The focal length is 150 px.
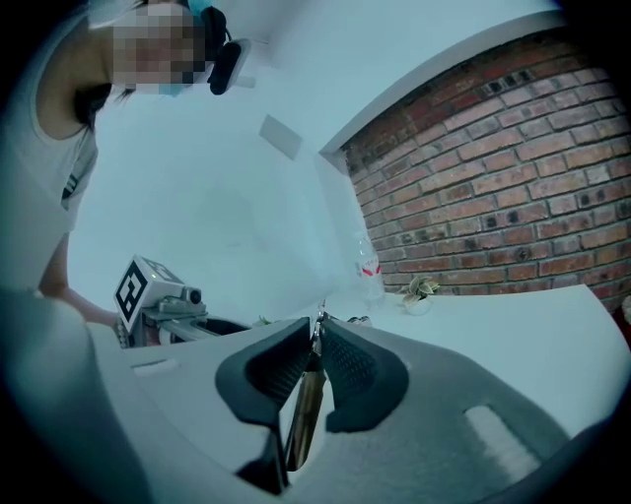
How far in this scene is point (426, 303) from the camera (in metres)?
0.29

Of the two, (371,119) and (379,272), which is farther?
(371,119)

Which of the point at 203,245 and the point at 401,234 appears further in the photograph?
the point at 401,234

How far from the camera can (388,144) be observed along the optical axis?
514 mm

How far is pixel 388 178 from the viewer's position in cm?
56.4

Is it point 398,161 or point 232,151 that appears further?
point 232,151

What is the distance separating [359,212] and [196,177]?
74.6 centimetres

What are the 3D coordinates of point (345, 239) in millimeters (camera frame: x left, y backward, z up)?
(-134, -645, 42)

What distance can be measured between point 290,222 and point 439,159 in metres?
0.64

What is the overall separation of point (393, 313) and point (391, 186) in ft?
1.65

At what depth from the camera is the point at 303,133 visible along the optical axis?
0.62m

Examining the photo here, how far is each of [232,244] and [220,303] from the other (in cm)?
22.3

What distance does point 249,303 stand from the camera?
52.5 cm

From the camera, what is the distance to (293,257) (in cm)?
64.8

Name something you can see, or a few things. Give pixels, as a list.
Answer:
- strip [303,413]

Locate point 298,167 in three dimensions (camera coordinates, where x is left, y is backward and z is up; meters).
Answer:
(0.086, -0.718, 0.424)

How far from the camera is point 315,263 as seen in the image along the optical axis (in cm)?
70.2

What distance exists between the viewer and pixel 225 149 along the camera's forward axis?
0.55 metres
